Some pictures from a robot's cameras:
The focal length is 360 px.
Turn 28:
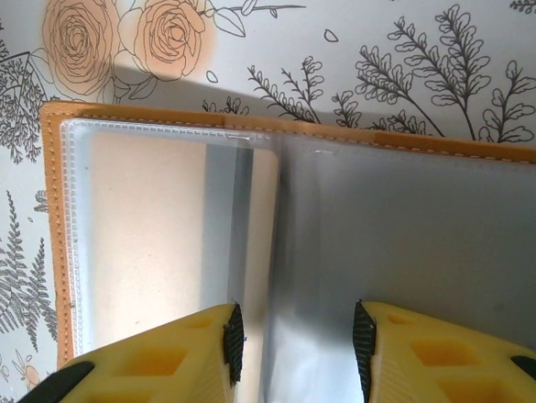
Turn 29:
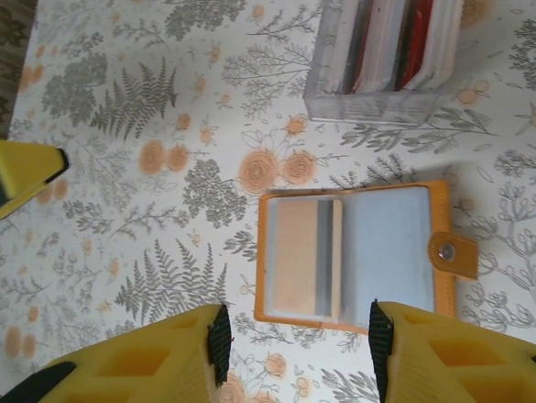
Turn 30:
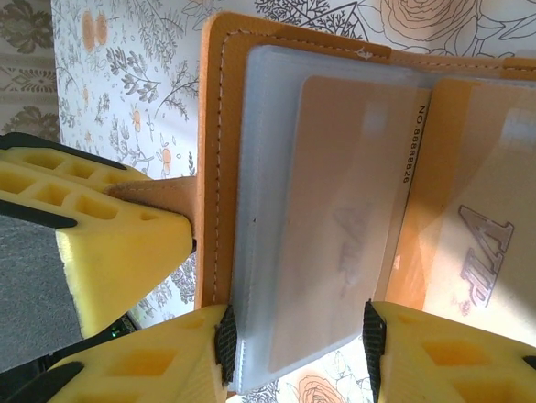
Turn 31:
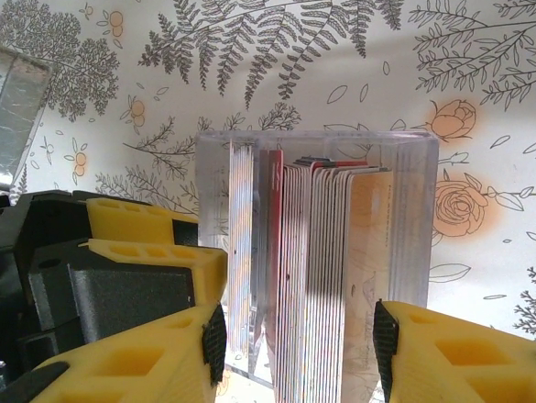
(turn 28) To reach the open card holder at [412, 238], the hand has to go right.
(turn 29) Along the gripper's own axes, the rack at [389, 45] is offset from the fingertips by 2 inches right, 2 inches up and 6 inches forward.
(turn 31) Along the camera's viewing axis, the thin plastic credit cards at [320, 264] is 4 inches out.
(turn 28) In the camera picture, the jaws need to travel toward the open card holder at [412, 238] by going up.
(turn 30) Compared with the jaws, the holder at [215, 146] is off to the left.
